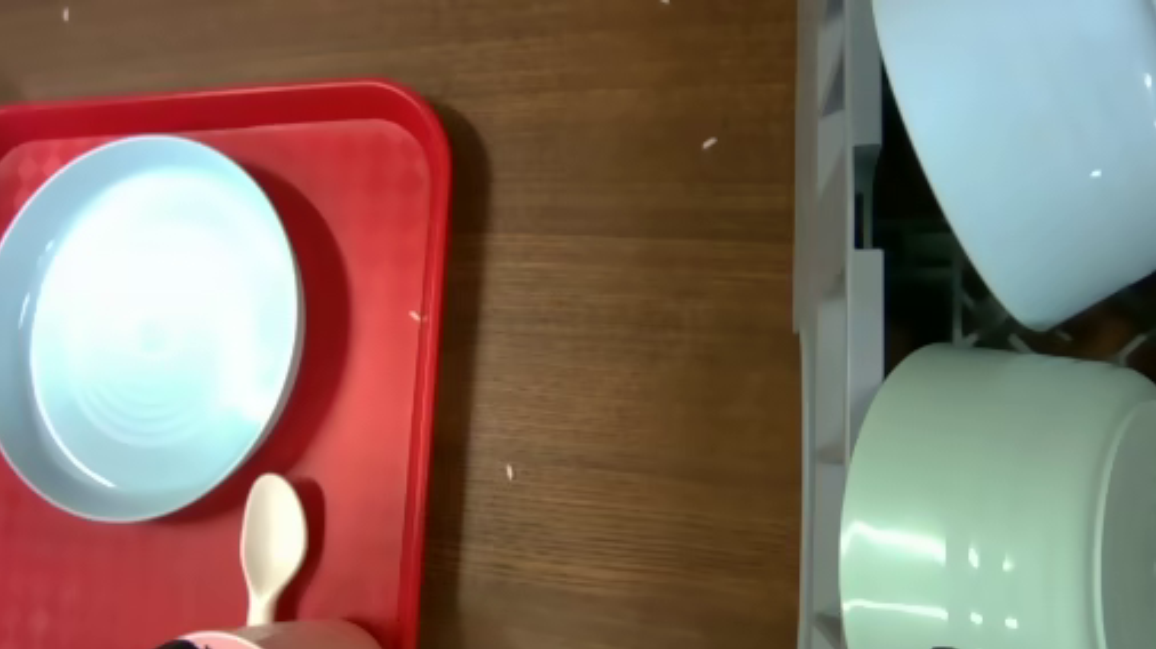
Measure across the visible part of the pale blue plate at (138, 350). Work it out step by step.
Physical span ≈ 18.9 cm
Edges: (139, 138), (139, 519)
Span in pixels = 519 - 138 = 381 px
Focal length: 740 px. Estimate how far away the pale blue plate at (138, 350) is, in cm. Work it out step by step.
Distance = focal length * physical span / span in pixels = 740 * 18.9 / 381 = 36.7 cm
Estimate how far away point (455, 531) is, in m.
0.324
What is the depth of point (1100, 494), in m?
0.153
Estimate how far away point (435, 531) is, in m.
0.326
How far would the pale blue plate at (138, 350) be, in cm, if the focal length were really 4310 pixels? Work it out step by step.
Distance = focal length * physical span / span in pixels = 4310 * 18.9 / 381 = 213.8 cm
